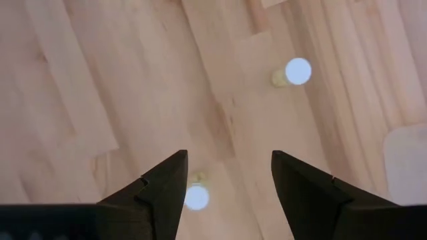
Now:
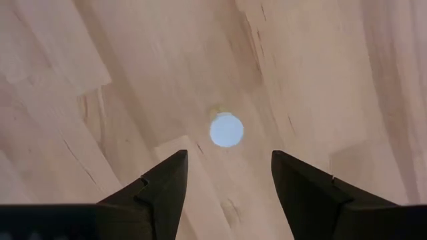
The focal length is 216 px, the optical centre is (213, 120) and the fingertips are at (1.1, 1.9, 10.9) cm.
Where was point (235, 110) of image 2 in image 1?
[212, 176]
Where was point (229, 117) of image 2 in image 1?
[199, 188]
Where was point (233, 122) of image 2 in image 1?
[202, 192]
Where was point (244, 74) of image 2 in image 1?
[220, 147]
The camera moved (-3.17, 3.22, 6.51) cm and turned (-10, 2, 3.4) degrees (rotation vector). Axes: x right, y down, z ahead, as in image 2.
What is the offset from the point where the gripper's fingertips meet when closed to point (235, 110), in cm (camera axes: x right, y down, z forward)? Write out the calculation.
Same point in image 1: (212, 176)
Lens distortion: small
With the camera's turn undone = (212, 176) rotated by (10, -2, -3.4) degrees = (207, 137)
Parallax in x = 207 − 235 = -28 px
Pixels from centre = 207 − 213 = -6 px
Depth = (focal length × move right − pixels from centre × move ahead) / parallax = (216 × (-3.17) − (-6) × 6.51) / (-28) = (-684.72 − (-39.06)) / (-28) = -645.66 / (-28) = 23.1 cm
Right of the camera = (x − centre x) × depth / focal length = (235 − 213) × 23.1 / 216 = 2.4 cm
Down from the camera = (y − centre y) × depth / focal length = (110 − 120) × 23.1 / 216 = -1.1 cm
Offset = (right, down, depth) − fingertips = (2.4, -1.1, 23.1) − (1.1, 1.9, 10.9) = (1.3, -3.0, 12.2) cm
Is that point where the fingertips would close? no
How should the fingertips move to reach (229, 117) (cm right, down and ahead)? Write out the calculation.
Same point in image 1: (199, 188)
Lens distortion: small
With the camera's turn undone = (199, 188) rotated by (10, -2, -3.4) degrees = (195, 149)
Parallax in x = 195 − 229 = -34 px
Pixels from centre = 195 − 213 = -18 px
Depth = (focal length × move right − pixels from centre × move ahead) / parallax = (216 × (-3.17) − (-18) × 6.51) / (-34) = (-684.72 − (-117.18)) / (-34) = -567.54 / (-34) = 16.7 cm
Right of the camera = (x − centre x) × depth / focal length = (229 − 213) × 16.7 / 216 = 1.2 cm
Down from the camera = (y − centre y) × depth / focal length = (117 − 120) × 16.7 / 216 = -0.2 cm
Offset = (right, down, depth) − fingertips = (1.2, -0.2, 16.7) − (1.1, 1.9, 10.9) = (0.1, -2.1, 5.8) cm
Is that point where the fingertips would close? no
